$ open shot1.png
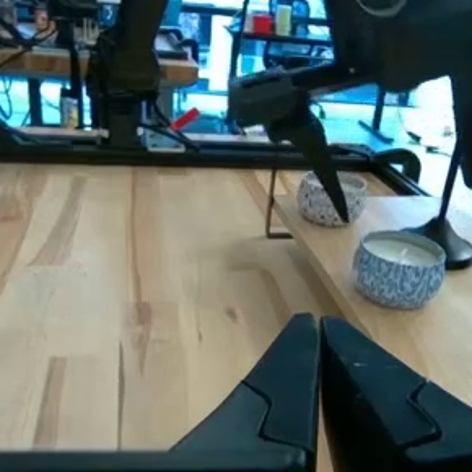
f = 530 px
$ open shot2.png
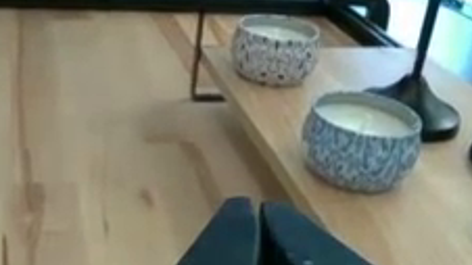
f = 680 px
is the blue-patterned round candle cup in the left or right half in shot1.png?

right

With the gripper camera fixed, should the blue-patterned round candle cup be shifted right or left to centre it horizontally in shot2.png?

left

